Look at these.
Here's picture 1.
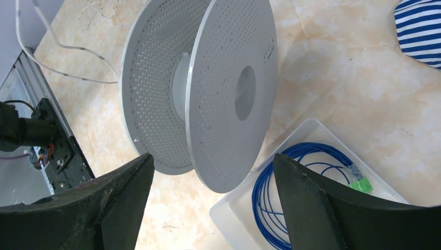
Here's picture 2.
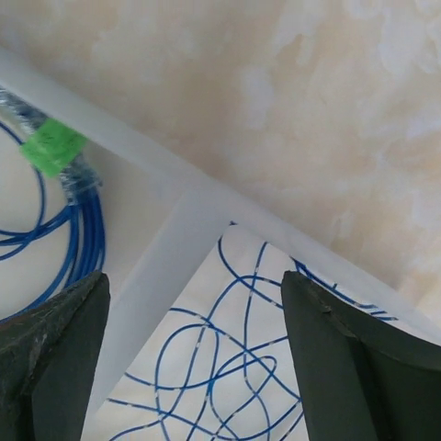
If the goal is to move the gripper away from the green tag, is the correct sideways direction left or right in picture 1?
left
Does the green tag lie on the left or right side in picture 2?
left
